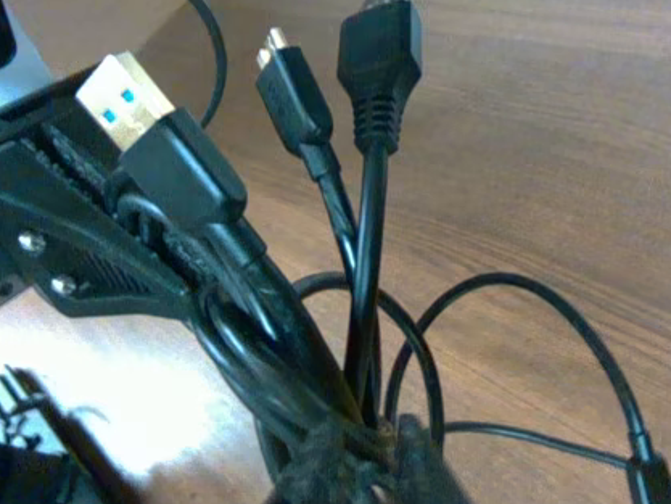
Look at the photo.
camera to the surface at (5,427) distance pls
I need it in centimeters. 54.1 centimeters
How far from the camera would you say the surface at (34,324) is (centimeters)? 66.8 centimeters
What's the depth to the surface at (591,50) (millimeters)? 499 millimeters
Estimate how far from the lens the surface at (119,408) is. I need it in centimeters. 53.4 centimeters
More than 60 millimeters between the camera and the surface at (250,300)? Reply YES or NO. YES
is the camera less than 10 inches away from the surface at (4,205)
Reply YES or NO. YES
